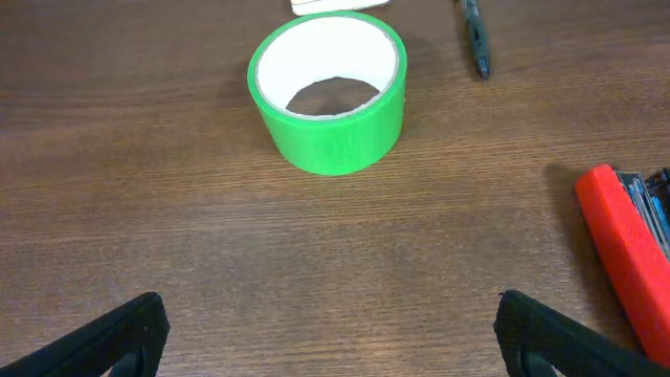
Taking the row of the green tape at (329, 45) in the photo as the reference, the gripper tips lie below it.
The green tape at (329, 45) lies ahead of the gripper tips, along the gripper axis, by 0.171 m.
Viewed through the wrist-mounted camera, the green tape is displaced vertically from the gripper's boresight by 0.059 m up.
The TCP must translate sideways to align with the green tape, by 0.004 m left.
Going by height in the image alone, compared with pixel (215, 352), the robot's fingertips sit higher.
